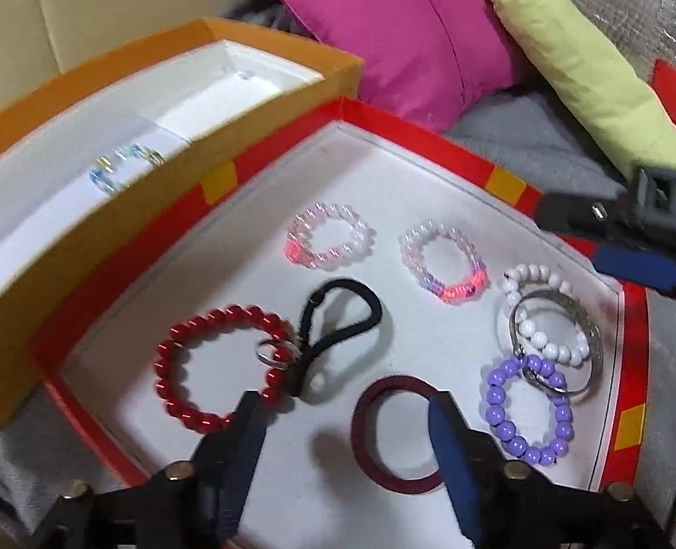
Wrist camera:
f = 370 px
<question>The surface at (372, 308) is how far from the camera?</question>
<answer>17.4 cm</answer>
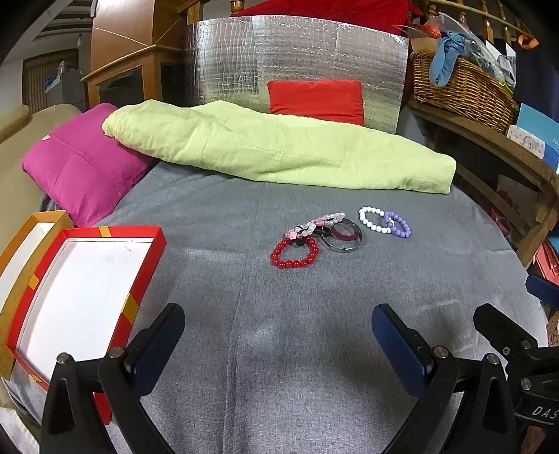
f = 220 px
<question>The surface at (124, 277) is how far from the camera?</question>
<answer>23.0 cm</answer>
